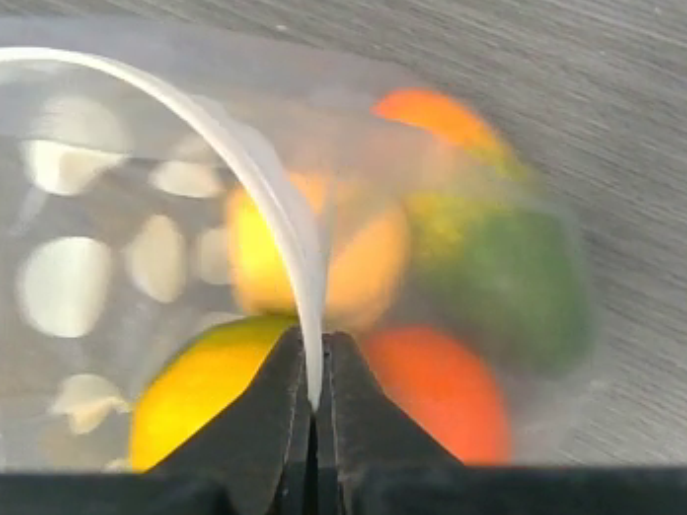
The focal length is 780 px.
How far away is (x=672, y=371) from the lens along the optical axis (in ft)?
1.026

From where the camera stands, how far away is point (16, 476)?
1.37 inches

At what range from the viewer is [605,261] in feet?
1.055

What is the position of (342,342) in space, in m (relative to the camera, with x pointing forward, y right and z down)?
(0.136, 0.000, 0.015)

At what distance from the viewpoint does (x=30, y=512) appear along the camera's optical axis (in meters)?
0.033

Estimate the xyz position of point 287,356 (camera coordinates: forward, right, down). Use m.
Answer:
(0.127, -0.009, 0.016)

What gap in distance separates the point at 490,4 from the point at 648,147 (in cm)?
9.2

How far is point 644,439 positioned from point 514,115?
0.144 meters

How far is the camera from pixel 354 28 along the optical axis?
0.355 meters

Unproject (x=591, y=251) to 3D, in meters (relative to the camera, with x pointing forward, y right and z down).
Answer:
(0.323, 0.103, -0.003)

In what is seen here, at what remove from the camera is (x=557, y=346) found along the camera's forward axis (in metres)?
0.321

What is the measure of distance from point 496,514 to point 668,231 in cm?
31.0

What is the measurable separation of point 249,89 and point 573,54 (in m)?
0.144

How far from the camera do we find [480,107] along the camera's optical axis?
33.8cm

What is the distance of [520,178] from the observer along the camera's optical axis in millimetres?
331

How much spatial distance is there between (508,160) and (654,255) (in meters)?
0.071

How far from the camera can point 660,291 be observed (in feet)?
1.036

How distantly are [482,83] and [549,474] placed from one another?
1.049ft
